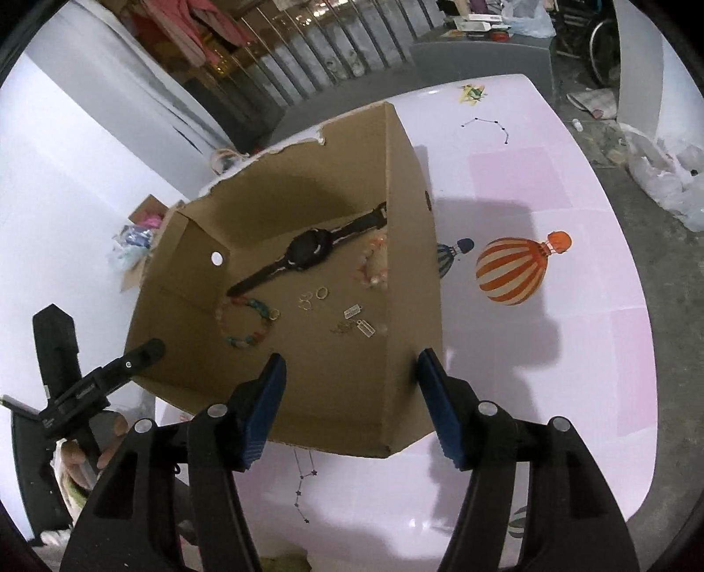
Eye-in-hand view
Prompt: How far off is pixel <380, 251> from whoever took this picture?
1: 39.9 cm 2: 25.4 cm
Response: 2

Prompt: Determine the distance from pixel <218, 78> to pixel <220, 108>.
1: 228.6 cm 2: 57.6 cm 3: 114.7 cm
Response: 2

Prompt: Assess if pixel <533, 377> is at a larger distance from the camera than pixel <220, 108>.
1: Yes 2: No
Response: 2

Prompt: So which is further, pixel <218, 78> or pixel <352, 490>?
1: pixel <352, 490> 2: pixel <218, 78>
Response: 2

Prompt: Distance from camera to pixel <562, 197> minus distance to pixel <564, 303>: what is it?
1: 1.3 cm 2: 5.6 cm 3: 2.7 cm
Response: 3

